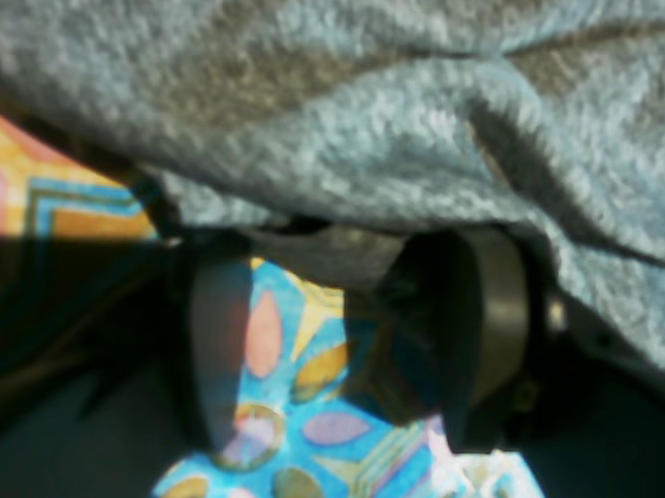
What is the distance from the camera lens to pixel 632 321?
0.134 metres

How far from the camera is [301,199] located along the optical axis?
10.2cm

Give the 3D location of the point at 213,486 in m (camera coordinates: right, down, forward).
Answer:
(-0.026, 0.052, 0.116)

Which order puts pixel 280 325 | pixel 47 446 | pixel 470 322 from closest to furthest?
pixel 47 446 → pixel 470 322 → pixel 280 325

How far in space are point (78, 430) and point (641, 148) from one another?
0.139m

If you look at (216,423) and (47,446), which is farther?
(216,423)

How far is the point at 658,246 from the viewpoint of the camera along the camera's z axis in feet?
0.442

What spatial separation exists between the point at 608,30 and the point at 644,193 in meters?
0.042

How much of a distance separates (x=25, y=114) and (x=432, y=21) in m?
0.083

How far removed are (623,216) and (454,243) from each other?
64mm

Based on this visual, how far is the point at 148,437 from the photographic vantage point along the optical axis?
3.32 inches

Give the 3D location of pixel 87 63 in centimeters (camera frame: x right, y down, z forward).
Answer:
(-4.4, -3.3, 10.2)

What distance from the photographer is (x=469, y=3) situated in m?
0.121

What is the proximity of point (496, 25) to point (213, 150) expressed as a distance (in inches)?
2.72

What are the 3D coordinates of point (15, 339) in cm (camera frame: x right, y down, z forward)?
(-6.0, 1.7, 10.5)

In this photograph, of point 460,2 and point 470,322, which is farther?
point 460,2

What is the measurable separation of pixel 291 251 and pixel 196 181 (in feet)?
0.074

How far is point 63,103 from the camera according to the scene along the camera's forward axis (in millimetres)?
100

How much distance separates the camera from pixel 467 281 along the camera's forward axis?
89mm

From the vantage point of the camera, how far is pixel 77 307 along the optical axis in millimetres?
107

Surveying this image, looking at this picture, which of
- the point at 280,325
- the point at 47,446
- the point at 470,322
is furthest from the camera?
the point at 280,325

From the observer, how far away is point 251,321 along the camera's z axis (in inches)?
4.55

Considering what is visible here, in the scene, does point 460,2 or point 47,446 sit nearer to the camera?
point 47,446
